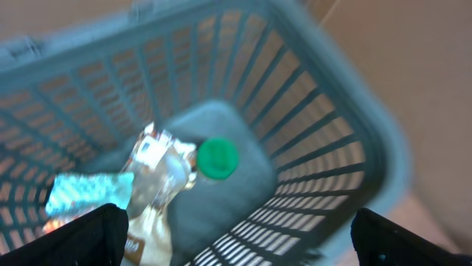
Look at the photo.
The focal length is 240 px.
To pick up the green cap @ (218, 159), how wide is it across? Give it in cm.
~6.9 cm
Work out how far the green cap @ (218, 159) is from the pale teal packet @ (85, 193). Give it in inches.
~8.4 in
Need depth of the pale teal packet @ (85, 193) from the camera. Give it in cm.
~36.7 cm
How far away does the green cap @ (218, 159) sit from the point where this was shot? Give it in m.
~0.388 m
